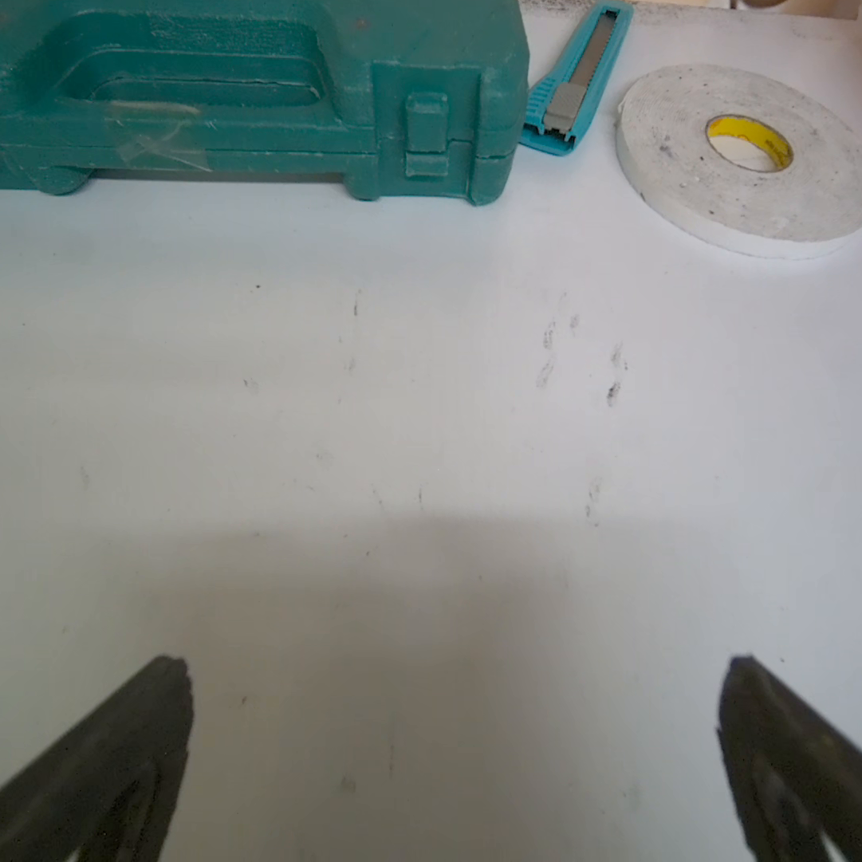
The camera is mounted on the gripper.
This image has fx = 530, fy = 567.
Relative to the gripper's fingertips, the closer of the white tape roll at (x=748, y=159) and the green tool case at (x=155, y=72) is the green tool case.
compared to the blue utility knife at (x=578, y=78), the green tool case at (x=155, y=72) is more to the left in this shot.
